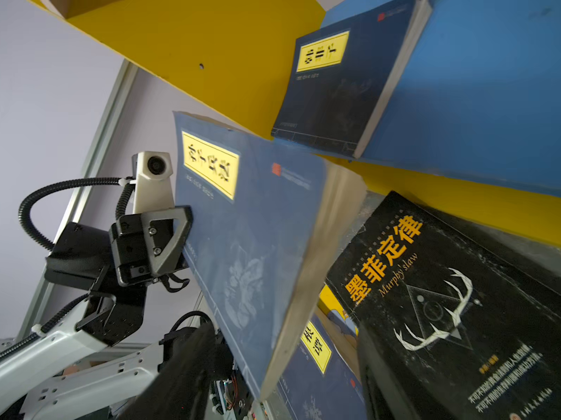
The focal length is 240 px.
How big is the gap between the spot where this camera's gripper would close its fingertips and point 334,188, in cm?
6.1

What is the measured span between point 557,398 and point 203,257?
26.9 cm

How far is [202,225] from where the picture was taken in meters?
0.206

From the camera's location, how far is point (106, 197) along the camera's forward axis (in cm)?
59.8

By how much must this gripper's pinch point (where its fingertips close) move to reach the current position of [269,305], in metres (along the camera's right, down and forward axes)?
(-0.007, -0.001, 0.030)

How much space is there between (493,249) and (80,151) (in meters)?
0.758

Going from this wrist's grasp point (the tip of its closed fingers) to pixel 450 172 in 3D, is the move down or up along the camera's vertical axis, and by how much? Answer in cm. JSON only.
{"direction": "up", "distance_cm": 7.0}

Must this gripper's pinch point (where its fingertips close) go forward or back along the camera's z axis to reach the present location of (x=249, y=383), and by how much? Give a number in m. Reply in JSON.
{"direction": "forward", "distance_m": 0.042}

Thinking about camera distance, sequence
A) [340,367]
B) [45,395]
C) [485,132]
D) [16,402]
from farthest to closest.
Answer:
[45,395] > [16,402] > [340,367] > [485,132]

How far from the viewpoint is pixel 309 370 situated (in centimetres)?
30.8

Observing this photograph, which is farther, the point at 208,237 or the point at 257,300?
the point at 208,237

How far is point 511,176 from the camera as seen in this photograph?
120 millimetres

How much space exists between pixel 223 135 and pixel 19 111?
0.610m

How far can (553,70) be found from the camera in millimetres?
117

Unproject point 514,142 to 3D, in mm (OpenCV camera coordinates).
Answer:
(125, -34, 122)

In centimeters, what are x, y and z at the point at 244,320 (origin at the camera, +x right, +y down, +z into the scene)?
(-2.1, 6.2, 14.5)

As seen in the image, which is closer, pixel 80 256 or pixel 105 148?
pixel 80 256

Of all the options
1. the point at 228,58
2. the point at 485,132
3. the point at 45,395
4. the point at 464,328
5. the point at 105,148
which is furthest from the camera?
the point at 105,148

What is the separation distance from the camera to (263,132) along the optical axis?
34.6 centimetres

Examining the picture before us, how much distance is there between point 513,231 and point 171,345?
52.7 cm

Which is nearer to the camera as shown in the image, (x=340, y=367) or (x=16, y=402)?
(x=340, y=367)

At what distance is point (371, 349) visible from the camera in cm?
8.3

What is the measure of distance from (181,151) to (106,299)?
0.764 ft

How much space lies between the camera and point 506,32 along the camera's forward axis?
0.457ft

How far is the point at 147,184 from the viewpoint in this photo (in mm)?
281

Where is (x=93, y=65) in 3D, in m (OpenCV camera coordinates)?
(-0.407, -0.296, 0.511)

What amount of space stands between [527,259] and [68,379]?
632mm
